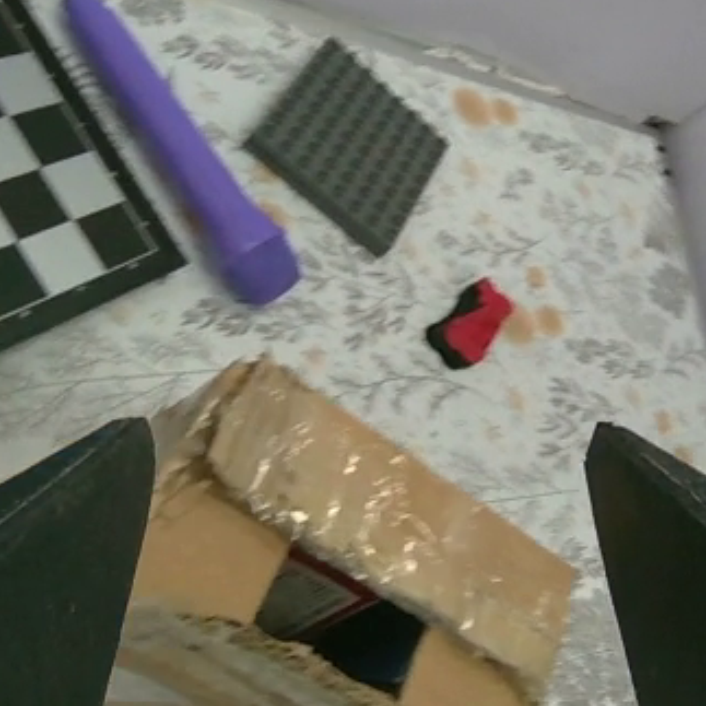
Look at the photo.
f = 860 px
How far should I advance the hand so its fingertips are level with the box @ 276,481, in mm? Around 64 mm to go.
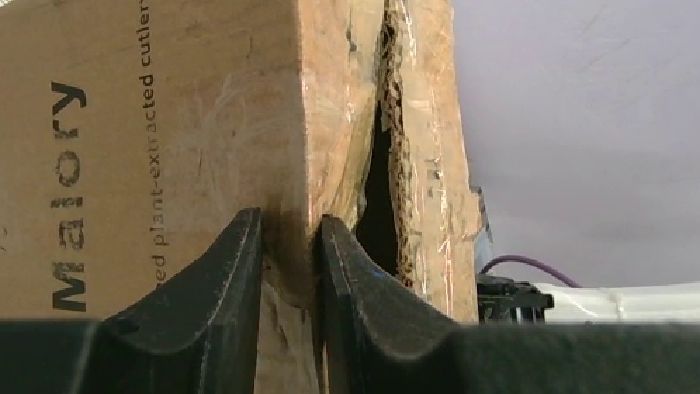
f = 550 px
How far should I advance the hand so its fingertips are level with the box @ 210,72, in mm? Around 32 mm to go.
